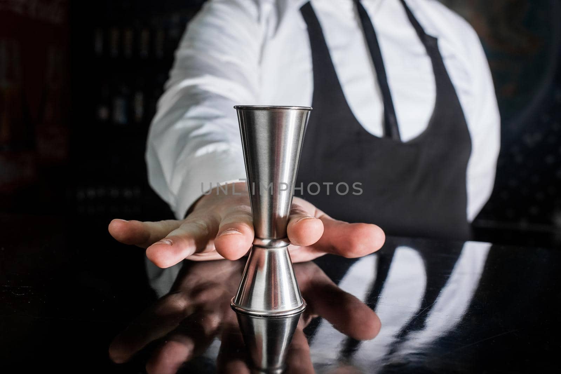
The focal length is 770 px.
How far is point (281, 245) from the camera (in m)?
0.441
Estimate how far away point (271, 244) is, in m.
0.439
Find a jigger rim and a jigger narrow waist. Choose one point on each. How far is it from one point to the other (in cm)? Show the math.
Jigger rim: at (272, 107), depth ~ 40.0 cm
Jigger narrow waist: at (271, 243), depth ~ 43.9 cm
Difference across the image ~ 7.3 cm
Depth difference = 43.9 - 40.0 = 3.9 cm
Straight-line distance = sqrt(difference across the image**2 + depth difference**2) = sqrt(7.3**2 + 3.9**2) = 8.3 cm
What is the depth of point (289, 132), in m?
0.413
